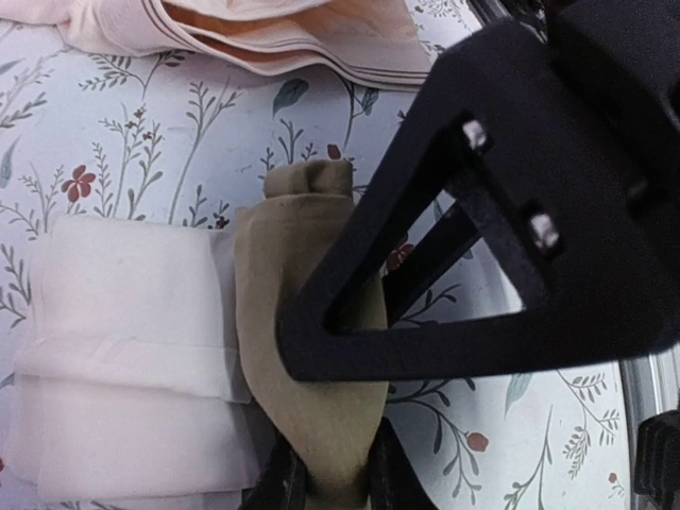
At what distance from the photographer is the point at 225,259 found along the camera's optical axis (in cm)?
11.0

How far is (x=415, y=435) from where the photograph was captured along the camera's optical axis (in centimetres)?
11.1

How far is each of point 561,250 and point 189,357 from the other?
9.5 cm

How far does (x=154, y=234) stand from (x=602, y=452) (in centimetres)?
22.1

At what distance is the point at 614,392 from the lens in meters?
0.14

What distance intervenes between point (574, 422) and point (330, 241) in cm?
14.5

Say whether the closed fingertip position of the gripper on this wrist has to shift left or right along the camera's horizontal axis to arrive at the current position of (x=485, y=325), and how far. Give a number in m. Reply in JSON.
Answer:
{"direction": "right", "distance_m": 0.024}

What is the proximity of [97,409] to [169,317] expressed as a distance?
3.7cm

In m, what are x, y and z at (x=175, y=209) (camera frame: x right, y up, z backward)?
(-0.055, 0.014, -0.115)

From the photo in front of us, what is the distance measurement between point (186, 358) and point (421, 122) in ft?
0.28

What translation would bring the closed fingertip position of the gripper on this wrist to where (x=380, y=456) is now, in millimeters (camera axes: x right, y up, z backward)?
(9, 7, 24)

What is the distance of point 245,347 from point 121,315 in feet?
0.14

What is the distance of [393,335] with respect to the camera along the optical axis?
6.7 centimetres

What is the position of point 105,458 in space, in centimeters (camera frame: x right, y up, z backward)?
(-6.7, -6.1, -7.9)

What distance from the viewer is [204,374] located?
9.5cm

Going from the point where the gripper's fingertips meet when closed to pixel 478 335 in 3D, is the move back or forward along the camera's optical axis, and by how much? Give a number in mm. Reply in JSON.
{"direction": "back", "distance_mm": 38}

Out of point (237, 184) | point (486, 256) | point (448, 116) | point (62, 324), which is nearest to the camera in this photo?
point (448, 116)

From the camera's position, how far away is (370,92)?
0.16 metres

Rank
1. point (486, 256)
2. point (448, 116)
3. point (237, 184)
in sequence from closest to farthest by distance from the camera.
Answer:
point (448, 116)
point (237, 184)
point (486, 256)

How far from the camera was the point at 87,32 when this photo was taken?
0.385 feet

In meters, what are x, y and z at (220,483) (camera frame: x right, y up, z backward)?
(-0.034, -0.068, -0.086)

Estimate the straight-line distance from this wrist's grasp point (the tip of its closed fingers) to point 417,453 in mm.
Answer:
35

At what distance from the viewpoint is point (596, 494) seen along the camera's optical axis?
0.12m

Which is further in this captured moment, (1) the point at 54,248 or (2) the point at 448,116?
(1) the point at 54,248

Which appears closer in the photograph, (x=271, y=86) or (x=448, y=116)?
(x=448, y=116)

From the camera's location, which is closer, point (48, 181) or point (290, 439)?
point (290, 439)

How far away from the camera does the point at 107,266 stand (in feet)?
0.32
